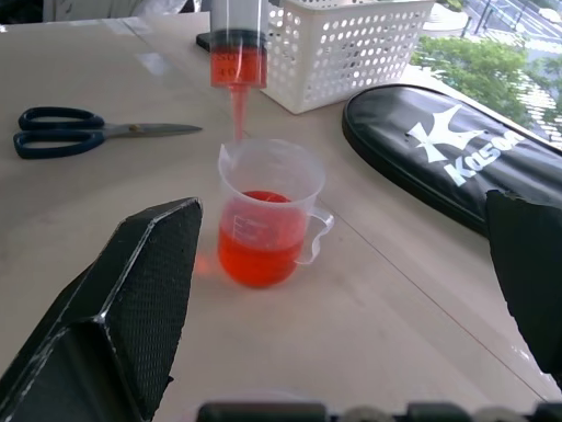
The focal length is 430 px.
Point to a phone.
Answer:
[205,38]

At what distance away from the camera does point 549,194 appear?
40.6 centimetres

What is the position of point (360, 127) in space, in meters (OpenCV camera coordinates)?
(0.086, -0.089, 0.455)

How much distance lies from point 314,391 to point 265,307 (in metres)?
0.067

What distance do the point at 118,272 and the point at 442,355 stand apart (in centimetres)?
27.6

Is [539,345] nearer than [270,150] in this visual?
Yes

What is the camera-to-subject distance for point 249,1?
239mm

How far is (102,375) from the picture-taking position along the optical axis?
65 mm

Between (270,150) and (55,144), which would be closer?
(270,150)

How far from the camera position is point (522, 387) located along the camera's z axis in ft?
0.911

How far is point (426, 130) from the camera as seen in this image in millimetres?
472

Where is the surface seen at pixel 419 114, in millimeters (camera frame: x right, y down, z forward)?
(163, -114, 496)

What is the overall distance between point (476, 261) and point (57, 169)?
37.3 cm

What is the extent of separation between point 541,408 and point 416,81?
610mm

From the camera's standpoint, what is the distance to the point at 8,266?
306 millimetres

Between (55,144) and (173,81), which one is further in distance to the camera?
(173,81)

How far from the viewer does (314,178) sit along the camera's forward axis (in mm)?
308

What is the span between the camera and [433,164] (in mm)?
420
